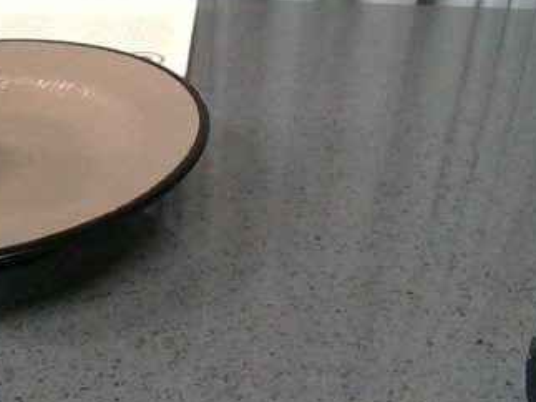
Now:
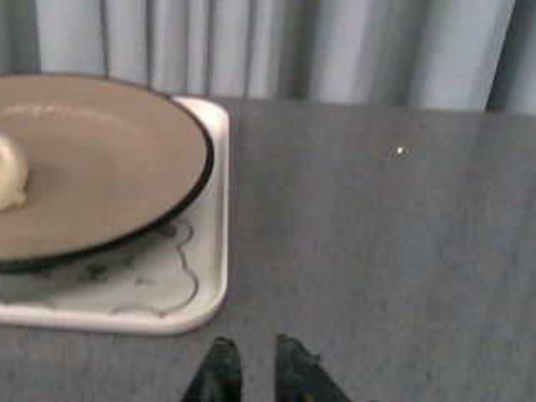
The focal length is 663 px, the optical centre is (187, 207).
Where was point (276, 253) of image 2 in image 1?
[230, 76]
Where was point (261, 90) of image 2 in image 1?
out of view
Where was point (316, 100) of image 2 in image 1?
out of view
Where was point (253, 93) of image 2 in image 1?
out of view
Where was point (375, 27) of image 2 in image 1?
out of view
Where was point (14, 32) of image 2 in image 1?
out of view
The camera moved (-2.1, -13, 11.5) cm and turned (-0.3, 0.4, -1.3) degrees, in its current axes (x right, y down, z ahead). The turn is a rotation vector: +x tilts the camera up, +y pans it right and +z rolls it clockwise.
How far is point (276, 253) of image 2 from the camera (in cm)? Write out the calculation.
Match in image 1: (230, 76)
Lens distortion: small
Without the rotation = (230, 76) rotated by (0.3, -0.4, 1.3) degrees = (228, 73)
Parallax in y = 73 − 253 = -180 px
Pixels from centre = 73 − 207 = -134 px
Depth = (focal length × move down − pixels from centre × move ahead) / parallax = (663 × (-13) − (-134) × 11.5) / (-180) = (-8619 − (-1541)) / (-180) = -7078 / (-180) = 39.3 cm
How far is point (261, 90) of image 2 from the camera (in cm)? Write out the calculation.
Match in image 1: out of view, so can't triangulate
Depth by eye ≈ 59.2 cm
